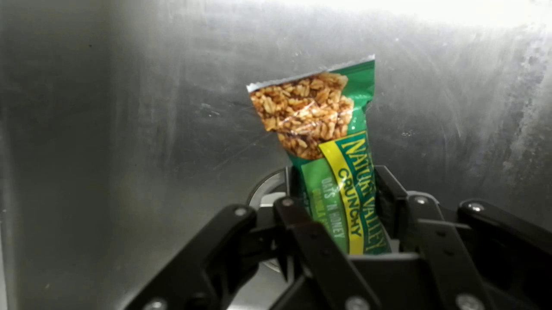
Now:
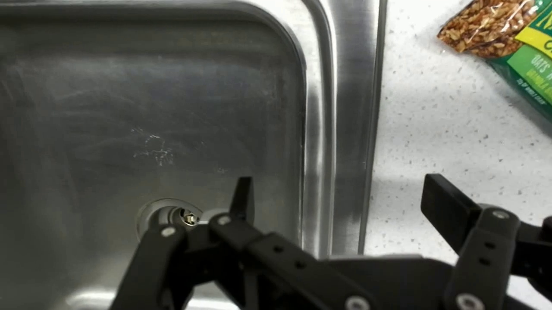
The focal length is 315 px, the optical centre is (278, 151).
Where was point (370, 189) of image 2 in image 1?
out of view
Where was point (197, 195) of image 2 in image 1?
hidden
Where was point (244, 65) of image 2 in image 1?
out of view
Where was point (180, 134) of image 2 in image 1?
hidden
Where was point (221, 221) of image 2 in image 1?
on the gripper
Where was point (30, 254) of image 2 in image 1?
[92, 224]
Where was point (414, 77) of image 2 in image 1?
out of view
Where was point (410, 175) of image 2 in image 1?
out of view
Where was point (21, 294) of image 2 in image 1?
[69, 287]
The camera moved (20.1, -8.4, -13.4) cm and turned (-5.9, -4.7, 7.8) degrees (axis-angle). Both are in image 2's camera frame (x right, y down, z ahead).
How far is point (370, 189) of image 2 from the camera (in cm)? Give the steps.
Match in image 1: out of view, so can't triangulate
Depth by eye ~ 24.0 cm
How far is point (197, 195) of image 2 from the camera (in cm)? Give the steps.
Match in image 1: hidden, so can't triangulate
Depth by eye ~ 41.2 cm
